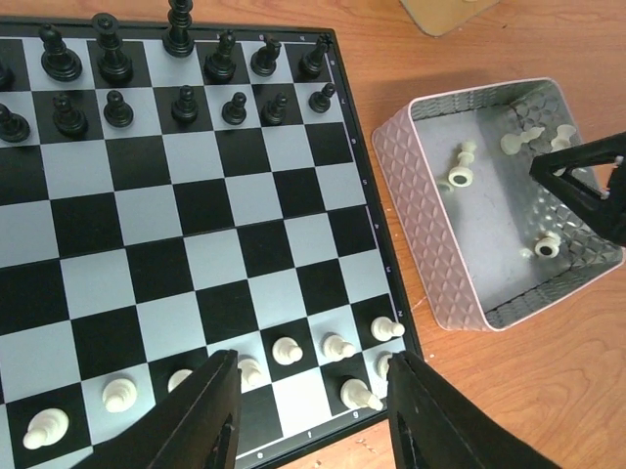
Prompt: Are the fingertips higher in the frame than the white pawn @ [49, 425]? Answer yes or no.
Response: yes

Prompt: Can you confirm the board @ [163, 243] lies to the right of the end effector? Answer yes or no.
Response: no

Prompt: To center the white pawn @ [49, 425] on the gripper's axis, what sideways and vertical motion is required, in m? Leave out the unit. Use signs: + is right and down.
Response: -0.12, 0.08

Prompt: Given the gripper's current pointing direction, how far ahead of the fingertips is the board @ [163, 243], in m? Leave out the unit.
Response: 0.12

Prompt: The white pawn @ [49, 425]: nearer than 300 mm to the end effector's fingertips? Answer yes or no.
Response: yes

